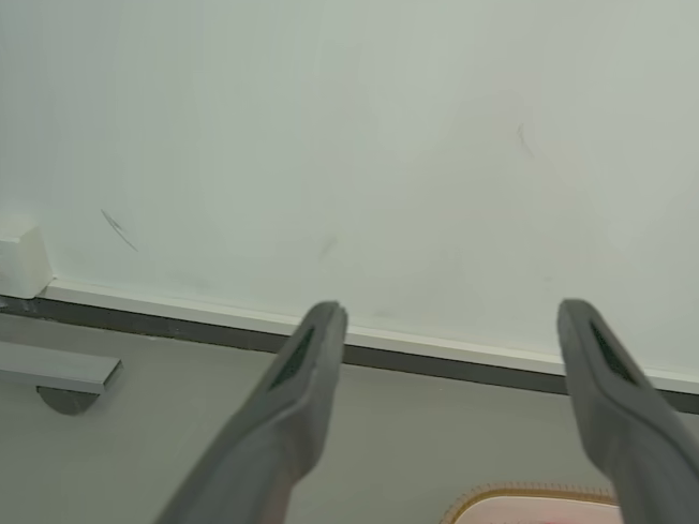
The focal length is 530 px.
(1) The spot at (121, 78) is how far from the camera? Measure in centimetres.
Solution: It's roughly 60.7 cm from the lens.
(2) Which is closest to the camera between the spot at (444, 68) and the spot at (477, 397)?
Solution: The nearer one is the spot at (444, 68).
(3) Give an estimate of the distance between the spot at (444, 68) and the spot at (690, 129). Measure in centimetres.
Solution: 27.0 cm
(4) For this image, determine the depth of the spot at (308, 523). Measure in centimetres.
Solution: It's 57.9 cm away.
(5) Which one is closer to the lens, the spot at (656, 420) or the spot at (536, 490), in this image?
Solution: The spot at (656, 420) is nearer.
(6) Work out how far the spot at (690, 129) is from the camera's viewpoint. Measure in centimetres.
Solution: Its depth is about 50.5 cm.
